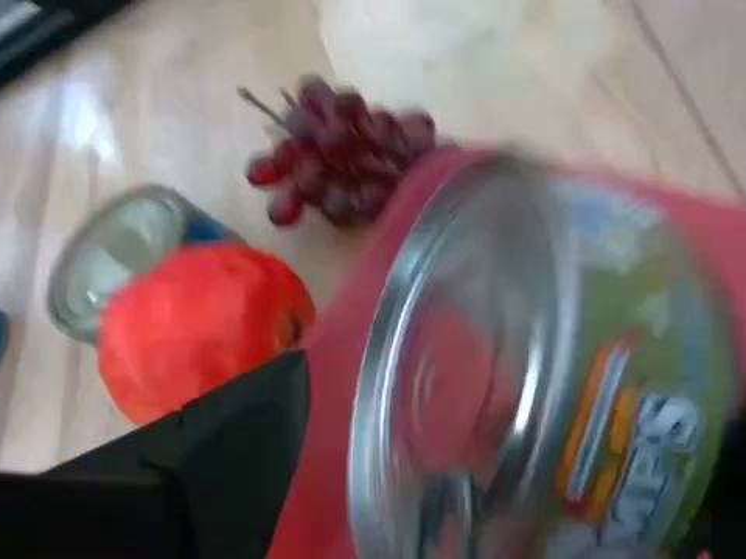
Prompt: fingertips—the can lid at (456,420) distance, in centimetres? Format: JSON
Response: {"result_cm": 2.4}

